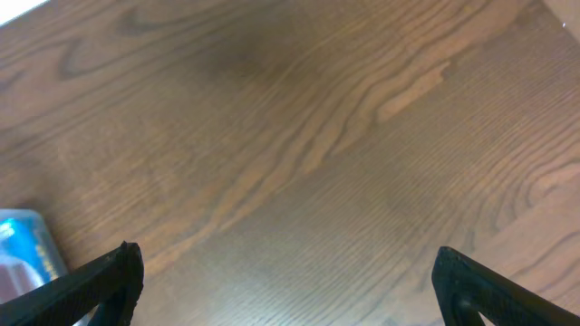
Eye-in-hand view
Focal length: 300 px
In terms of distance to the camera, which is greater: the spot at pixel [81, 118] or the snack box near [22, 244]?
The spot at pixel [81, 118].
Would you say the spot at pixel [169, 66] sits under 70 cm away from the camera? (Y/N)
Y.
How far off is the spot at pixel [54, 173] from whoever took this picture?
32.8 cm.
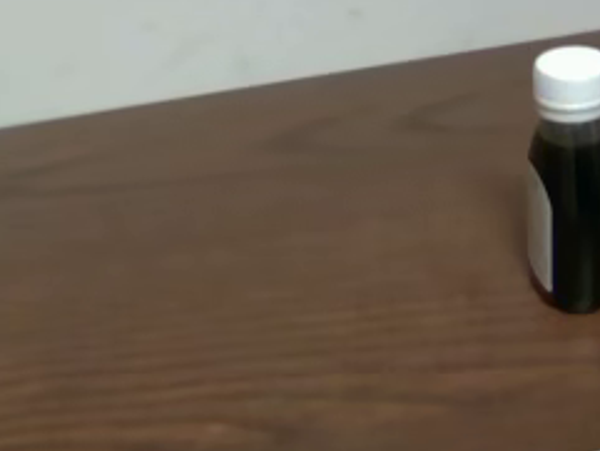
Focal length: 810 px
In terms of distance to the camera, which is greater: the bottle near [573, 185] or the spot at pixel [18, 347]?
The spot at pixel [18, 347].
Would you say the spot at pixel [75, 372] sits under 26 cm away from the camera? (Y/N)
N.
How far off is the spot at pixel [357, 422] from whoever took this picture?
32.8 cm.
